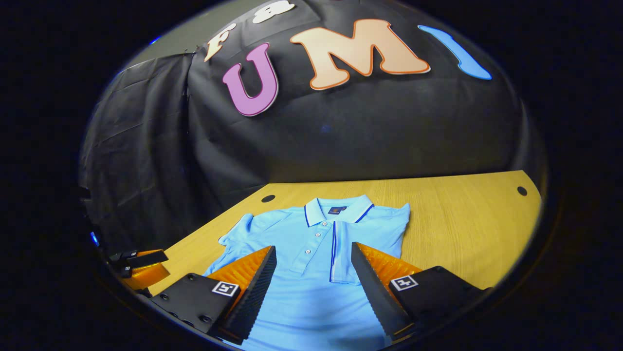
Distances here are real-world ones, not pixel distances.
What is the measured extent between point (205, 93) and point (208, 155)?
39.5 cm

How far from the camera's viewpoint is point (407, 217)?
24.6cm

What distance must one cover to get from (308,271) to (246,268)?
168 mm

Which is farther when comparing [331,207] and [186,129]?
[186,129]

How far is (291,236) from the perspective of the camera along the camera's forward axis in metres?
0.322

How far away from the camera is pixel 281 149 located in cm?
56.1

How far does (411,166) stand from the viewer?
0.403m

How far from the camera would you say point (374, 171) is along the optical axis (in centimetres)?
46.7

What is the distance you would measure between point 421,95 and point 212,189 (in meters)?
1.079

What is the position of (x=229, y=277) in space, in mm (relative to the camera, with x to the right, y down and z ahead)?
(-56, 76, 75)

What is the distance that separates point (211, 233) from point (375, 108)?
0.652 metres

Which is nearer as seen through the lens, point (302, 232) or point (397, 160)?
point (302, 232)

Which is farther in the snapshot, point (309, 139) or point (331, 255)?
point (309, 139)

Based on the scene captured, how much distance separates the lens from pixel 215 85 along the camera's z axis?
496mm

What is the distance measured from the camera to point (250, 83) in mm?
446

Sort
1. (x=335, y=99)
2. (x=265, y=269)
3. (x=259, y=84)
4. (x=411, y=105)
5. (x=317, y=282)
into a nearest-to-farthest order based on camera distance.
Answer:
(x=265, y=269) < (x=317, y=282) < (x=411, y=105) < (x=335, y=99) < (x=259, y=84)

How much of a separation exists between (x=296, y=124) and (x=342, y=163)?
0.213m

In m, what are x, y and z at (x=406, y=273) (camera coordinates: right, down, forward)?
(0.065, 0.073, 0.073)

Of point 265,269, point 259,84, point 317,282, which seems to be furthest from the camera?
point 259,84

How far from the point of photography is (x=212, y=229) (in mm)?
422

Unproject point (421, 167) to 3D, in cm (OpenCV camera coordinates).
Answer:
(33.3, -4.1, 38.7)

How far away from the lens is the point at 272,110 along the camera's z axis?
483mm

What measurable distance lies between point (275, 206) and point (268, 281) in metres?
0.404
